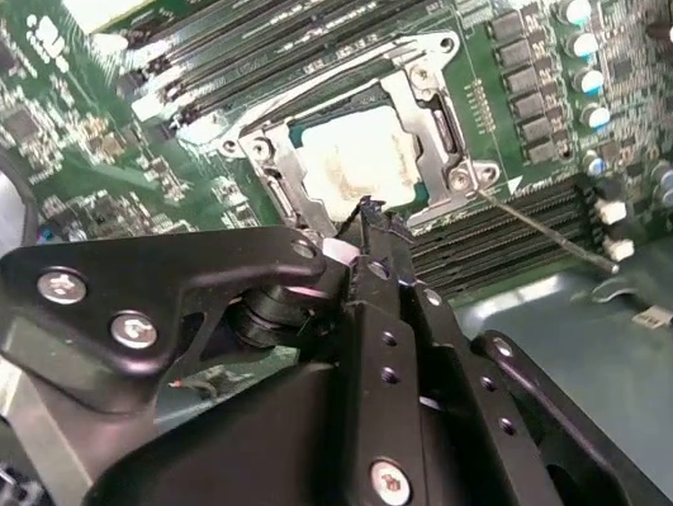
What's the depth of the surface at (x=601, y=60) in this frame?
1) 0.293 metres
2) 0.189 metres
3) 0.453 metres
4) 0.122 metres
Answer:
2) 0.189 metres
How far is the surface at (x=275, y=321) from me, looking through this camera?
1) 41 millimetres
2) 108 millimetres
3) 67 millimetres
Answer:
2) 108 millimetres
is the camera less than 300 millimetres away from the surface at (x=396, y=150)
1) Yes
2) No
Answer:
1) Yes
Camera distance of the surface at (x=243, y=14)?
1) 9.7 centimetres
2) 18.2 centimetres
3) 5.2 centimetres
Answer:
2) 18.2 centimetres
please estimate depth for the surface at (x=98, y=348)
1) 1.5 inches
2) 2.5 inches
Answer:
2) 2.5 inches
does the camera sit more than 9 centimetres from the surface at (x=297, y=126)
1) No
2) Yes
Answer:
2) Yes
